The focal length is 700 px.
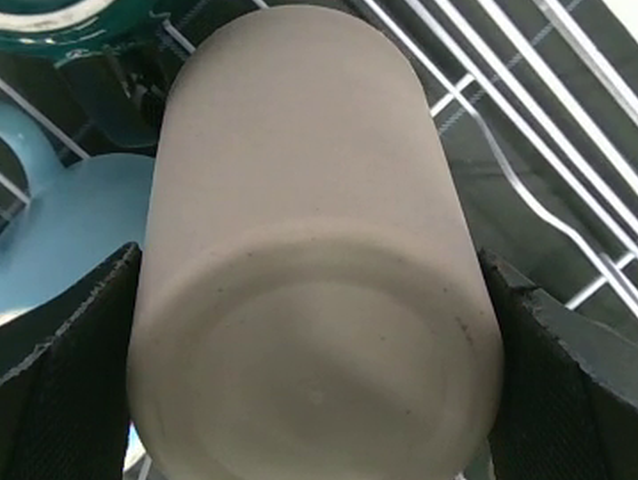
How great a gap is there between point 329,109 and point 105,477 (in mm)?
79

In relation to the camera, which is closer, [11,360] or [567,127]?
[11,360]

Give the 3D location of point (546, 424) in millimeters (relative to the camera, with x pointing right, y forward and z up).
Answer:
(34, 106, -28)

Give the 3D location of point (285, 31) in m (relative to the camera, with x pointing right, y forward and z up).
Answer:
(-0.008, 0.171, 0.052)

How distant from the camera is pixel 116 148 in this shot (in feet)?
0.96

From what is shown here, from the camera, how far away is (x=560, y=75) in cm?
29.6

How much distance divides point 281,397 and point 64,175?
17.0 cm

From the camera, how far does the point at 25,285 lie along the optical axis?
0.607ft

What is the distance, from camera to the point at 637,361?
92mm

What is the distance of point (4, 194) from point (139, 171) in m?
0.08

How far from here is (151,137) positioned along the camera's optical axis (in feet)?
0.69

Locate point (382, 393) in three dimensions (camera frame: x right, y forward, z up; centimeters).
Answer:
(1.0, 11.6, -2.5)

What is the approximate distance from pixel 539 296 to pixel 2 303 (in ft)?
0.44

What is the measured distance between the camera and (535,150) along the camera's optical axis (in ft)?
1.00

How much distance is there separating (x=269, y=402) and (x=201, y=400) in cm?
1.1

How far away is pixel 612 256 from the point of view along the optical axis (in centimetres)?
32.6

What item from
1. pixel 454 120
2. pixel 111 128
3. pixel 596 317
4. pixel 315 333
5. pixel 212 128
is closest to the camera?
pixel 315 333

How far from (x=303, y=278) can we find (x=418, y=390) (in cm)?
2.8

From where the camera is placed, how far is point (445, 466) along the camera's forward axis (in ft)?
0.41

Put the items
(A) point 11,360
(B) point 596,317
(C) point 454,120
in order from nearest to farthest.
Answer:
(A) point 11,360, (C) point 454,120, (B) point 596,317

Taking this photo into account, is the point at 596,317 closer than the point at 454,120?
No

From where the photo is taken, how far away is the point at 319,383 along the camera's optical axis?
0.11 m
